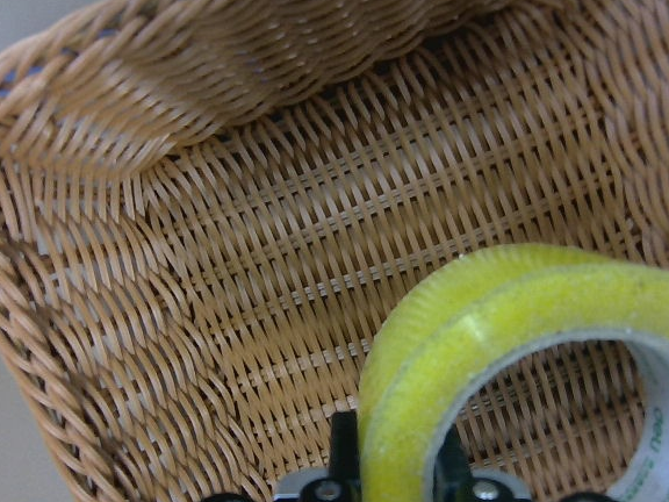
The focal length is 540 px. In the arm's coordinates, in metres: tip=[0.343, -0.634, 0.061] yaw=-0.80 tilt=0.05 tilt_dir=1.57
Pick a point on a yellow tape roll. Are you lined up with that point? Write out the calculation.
Yellow tape roll: at (562, 293)
Going straight down, the gripper lands at: (389, 447)
Gap right in the image ≈ 0.041 m
Gap up in the image ≈ 0.049 m
Image right, in the arm's axes = (cos(yaw), sin(yaw)) = (cos(-0.80), sin(-0.80)) = (0.697, -0.717)
Image up, in the arm's axes = (-sin(yaw), cos(yaw)) = (0.717, 0.697)
Move = gap right * image right + gap up * image up = 0.041 * (0.697, -0.717) + 0.049 * (0.717, 0.697) = (0.064, 0.005) m
New position = tip + move = (0.343, -0.634) + (0.064, 0.005) = (0.407, -0.629) m
Length of the move = sqrt(0.064^2 + 0.005^2) = 0.064 m
Lined up (within 0.02 m)? 0.064 >= 0.02, so no
